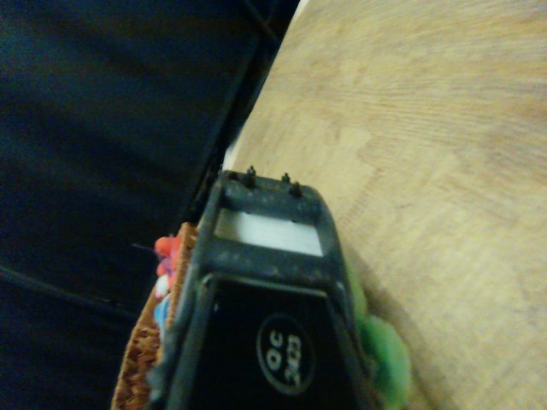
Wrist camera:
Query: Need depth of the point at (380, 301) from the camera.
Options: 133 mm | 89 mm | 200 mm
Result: 133 mm
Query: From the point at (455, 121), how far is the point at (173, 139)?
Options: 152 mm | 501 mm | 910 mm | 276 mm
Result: 501 mm
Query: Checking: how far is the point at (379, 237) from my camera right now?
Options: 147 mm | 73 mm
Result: 147 mm
